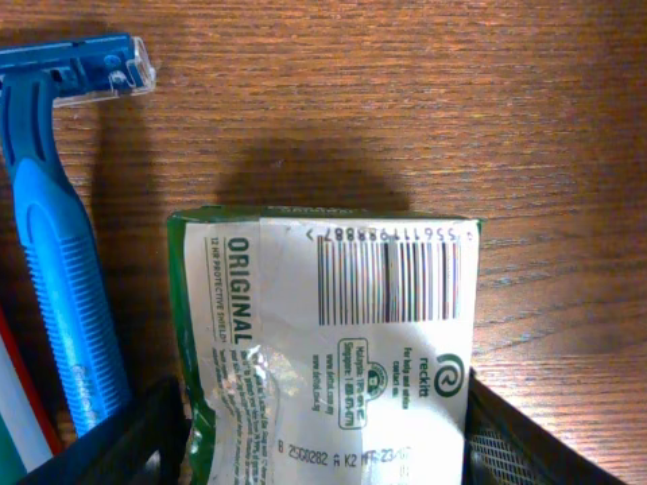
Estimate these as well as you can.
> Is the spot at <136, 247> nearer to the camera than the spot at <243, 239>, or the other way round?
The spot at <243, 239>.
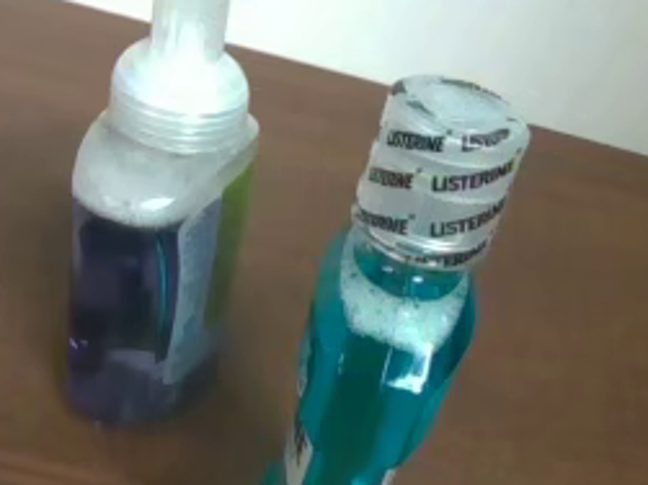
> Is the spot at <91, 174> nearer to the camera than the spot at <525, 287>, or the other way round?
The spot at <91, 174>.
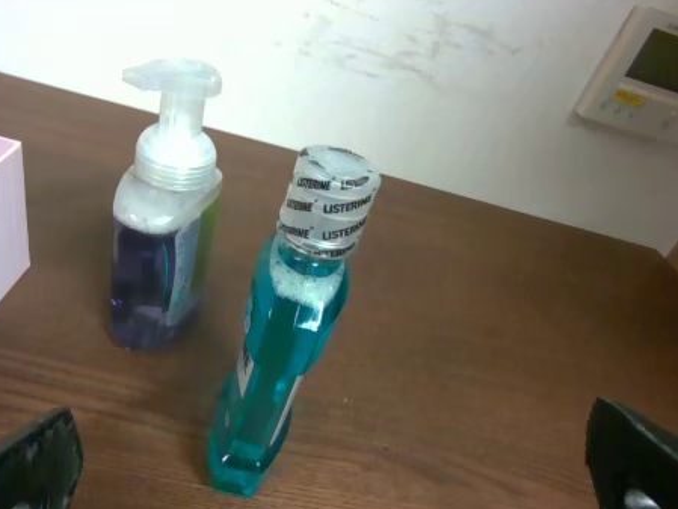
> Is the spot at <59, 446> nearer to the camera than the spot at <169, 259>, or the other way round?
The spot at <59, 446>.
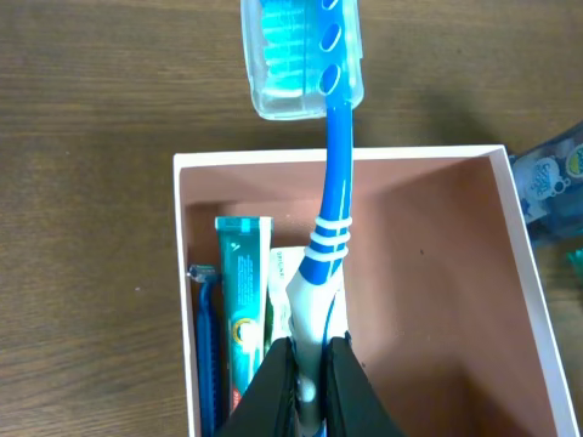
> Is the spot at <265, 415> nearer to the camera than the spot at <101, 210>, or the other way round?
The spot at <265, 415>.
